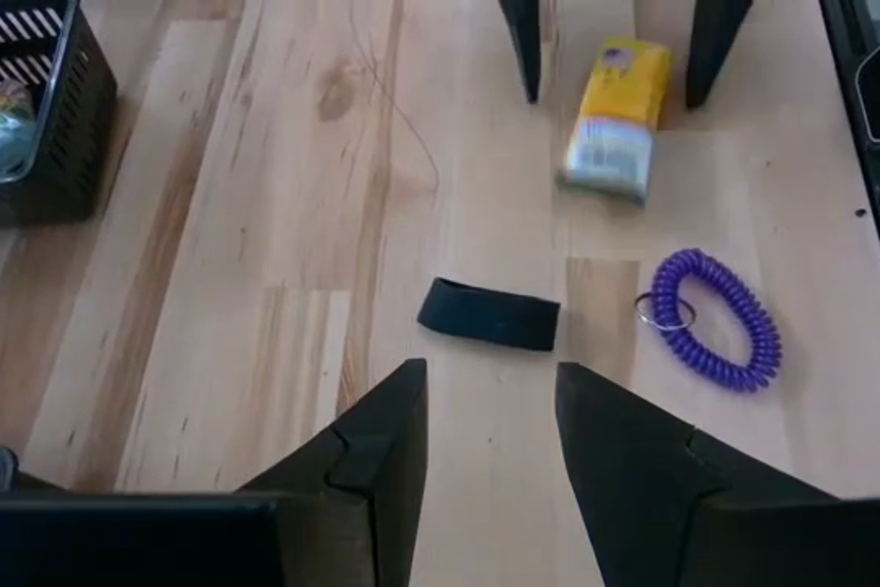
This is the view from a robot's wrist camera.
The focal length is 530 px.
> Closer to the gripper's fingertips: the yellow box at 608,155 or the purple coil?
the purple coil
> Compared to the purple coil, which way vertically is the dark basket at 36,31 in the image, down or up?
up
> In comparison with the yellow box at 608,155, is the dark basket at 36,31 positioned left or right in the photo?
left
